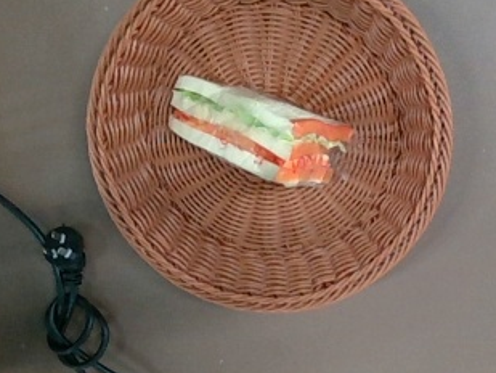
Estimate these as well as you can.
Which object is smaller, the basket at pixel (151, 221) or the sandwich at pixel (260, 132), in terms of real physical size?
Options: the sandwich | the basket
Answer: the sandwich
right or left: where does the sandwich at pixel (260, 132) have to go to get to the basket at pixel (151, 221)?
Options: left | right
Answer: left
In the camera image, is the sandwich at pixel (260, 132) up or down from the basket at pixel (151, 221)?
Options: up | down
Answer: up
